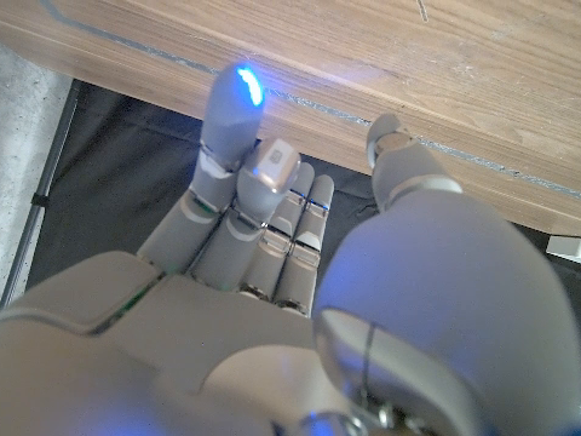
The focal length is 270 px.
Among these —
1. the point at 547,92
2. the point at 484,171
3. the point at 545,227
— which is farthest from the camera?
the point at 545,227

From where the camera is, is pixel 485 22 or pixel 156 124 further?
pixel 156 124

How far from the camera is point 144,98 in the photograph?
55.5 centimetres

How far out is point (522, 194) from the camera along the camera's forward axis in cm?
52.6

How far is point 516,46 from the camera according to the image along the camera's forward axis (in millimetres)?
211

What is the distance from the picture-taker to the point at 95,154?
0.59 m

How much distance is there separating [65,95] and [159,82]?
0.32m

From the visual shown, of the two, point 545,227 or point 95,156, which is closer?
point 95,156

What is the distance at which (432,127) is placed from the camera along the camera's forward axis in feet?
1.19

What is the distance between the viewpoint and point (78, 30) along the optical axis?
1.124 ft

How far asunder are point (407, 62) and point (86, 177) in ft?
2.21

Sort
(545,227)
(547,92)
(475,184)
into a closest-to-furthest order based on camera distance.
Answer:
1. (547,92)
2. (475,184)
3. (545,227)

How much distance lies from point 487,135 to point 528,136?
0.04m

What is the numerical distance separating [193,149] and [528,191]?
0.66m

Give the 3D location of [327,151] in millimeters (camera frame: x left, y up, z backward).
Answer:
(-75, 129, -584)

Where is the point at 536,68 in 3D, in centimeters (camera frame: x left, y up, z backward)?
(-18.7, 10.5, -22.7)

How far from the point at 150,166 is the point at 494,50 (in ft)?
2.05

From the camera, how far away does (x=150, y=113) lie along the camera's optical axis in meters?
0.61

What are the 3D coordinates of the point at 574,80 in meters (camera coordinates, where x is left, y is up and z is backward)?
(-0.216, 0.097, -0.230)

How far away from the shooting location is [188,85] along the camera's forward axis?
43.2cm

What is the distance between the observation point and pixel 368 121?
1.289 feet

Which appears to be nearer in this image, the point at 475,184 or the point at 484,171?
the point at 484,171

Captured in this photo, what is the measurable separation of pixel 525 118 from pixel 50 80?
85.3 cm
